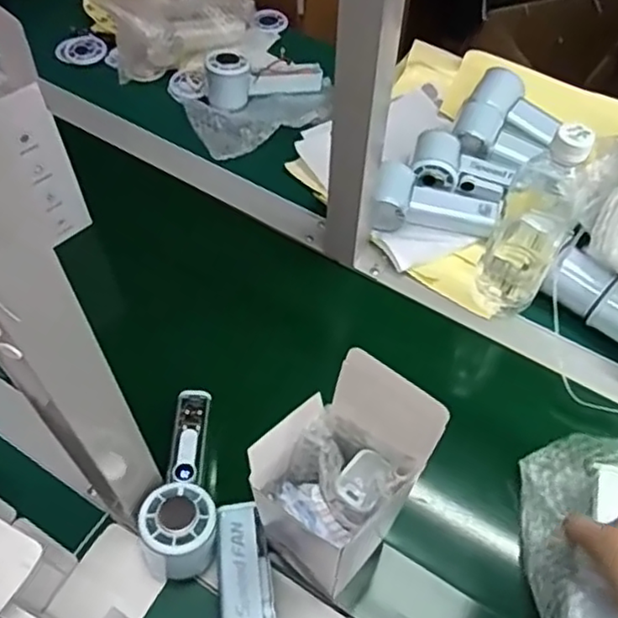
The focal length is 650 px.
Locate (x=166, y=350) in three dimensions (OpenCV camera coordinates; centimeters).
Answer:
(-19.9, 5.8, 90.3)

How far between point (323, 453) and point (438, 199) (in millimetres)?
384

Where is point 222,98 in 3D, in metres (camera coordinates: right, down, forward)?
(-0.111, -0.270, 0.830)

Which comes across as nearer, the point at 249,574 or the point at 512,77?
the point at 249,574

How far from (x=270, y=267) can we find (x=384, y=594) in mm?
647

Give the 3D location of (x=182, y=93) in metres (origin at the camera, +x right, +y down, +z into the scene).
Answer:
(-0.168, -0.287, 0.860)

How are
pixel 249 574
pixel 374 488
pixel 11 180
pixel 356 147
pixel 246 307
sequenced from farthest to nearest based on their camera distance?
pixel 246 307 → pixel 11 180 → pixel 356 147 → pixel 249 574 → pixel 374 488

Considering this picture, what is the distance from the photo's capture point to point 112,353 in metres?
0.884

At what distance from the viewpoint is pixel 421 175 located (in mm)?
724

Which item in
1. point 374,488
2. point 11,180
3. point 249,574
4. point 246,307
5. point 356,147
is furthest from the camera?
point 246,307

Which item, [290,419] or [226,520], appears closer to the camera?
[290,419]

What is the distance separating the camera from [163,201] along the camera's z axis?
0.797m

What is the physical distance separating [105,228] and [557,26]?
1.355 metres

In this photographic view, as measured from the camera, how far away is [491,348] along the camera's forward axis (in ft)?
2.642

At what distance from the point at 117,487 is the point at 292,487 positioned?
15.0 centimetres

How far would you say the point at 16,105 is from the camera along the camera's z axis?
579 millimetres

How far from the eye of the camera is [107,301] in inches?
33.34

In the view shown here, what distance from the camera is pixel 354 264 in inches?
27.70

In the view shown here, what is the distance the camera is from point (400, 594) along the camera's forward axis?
113.5 cm

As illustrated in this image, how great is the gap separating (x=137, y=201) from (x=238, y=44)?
290 millimetres

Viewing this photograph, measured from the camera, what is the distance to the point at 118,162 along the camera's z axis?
740 millimetres

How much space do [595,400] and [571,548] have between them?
5.93 inches

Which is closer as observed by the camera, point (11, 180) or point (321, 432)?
point (321, 432)
